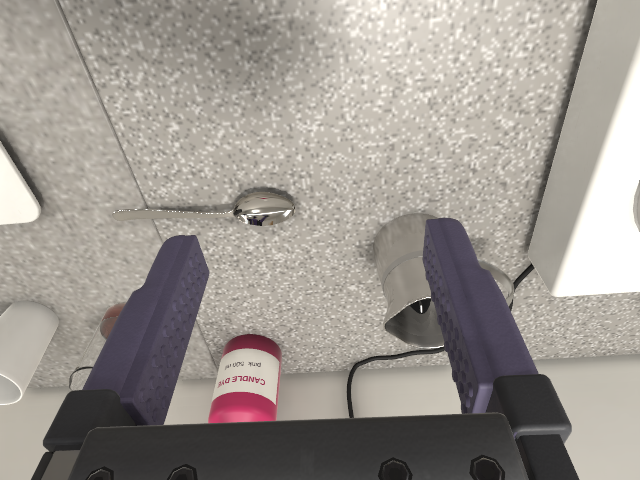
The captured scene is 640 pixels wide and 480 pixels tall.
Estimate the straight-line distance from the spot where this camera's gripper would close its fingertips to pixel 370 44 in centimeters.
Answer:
25.3

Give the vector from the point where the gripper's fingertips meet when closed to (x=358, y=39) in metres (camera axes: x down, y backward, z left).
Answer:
(-0.158, -0.193, -0.033)

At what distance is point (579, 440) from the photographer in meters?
0.49

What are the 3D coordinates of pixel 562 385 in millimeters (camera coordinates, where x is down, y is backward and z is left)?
(193, -551, -322)

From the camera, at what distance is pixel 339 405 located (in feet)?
1.84

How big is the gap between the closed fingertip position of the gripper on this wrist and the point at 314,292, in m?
0.37

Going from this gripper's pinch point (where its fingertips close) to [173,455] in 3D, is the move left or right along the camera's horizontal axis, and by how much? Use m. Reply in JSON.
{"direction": "left", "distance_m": 0.020}

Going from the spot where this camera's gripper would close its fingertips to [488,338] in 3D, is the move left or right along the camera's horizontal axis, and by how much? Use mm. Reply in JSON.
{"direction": "right", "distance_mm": 38}

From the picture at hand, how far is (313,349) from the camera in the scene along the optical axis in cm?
56.7

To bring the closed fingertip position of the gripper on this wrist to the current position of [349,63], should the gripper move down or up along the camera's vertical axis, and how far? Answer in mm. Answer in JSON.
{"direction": "up", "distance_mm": 144}

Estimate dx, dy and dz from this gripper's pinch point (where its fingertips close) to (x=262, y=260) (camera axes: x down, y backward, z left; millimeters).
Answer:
(21, -336, 62)

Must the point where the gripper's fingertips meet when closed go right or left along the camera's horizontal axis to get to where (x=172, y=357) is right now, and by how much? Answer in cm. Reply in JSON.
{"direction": "left", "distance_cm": 3.4}

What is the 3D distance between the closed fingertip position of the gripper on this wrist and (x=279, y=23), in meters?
0.25

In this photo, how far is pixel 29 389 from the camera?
2.071 feet

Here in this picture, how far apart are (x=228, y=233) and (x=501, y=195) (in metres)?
0.28

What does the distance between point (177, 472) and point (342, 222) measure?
377 mm

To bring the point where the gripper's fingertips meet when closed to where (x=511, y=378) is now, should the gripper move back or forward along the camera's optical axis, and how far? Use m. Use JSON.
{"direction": "back", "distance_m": 0.051}

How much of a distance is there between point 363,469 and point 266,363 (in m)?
0.48

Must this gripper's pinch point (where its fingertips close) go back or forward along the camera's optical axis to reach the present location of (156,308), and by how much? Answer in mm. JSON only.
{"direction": "back", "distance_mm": 26}

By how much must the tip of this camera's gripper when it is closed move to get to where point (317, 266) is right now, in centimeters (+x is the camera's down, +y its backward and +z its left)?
(2.8, -34.2, 0.0)
